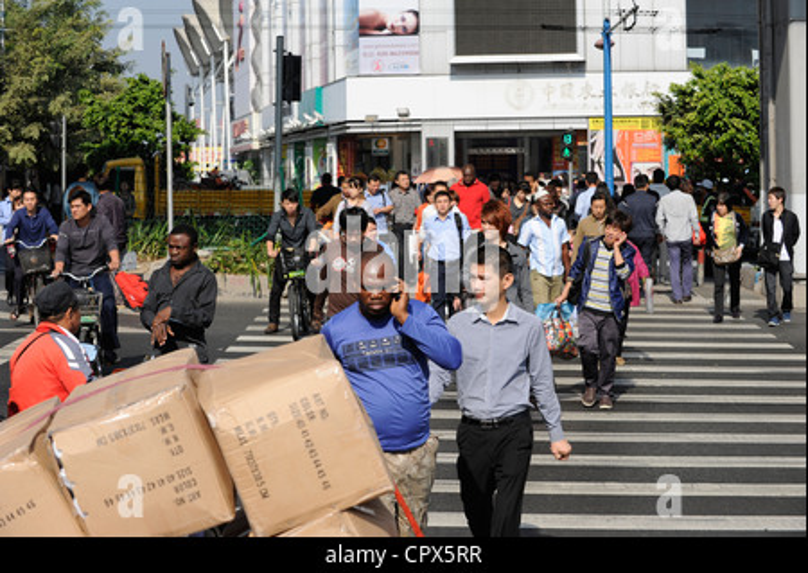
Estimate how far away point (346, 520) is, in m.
4.316
